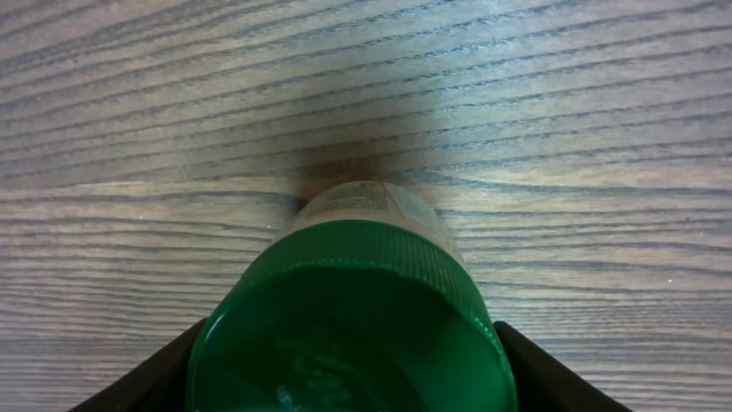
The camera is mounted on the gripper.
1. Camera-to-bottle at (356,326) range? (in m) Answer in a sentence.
The photo places the bottle at (356,326) at a depth of 0.071 m.
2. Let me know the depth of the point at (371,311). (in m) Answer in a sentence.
Relative to the camera, the point at (371,311) sits at a depth of 0.070 m.
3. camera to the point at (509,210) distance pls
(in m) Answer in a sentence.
The distance between the lens and the point at (509,210) is 0.146 m.
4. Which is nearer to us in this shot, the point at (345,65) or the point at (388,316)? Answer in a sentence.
Of the point at (345,65) and the point at (388,316), the one in front from the camera's view is the point at (388,316).
